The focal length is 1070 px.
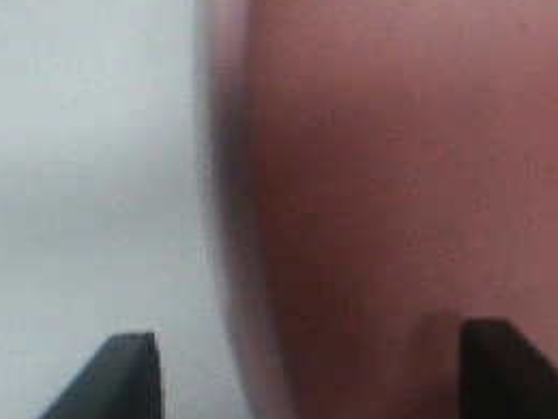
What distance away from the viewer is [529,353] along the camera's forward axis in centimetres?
10.8

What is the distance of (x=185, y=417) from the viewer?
0.191 metres

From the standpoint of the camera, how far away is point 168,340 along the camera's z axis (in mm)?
187

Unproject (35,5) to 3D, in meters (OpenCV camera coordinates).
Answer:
(-0.039, -0.033, 0.172)

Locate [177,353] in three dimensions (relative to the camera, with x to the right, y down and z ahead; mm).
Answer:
(-18, 25, 188)

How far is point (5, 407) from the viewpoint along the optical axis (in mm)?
181

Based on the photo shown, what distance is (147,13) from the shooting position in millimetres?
177

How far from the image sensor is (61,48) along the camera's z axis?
0.174 m

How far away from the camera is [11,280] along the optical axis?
17.8cm

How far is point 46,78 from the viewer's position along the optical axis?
6.86 inches

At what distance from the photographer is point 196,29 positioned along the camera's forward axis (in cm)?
18.0
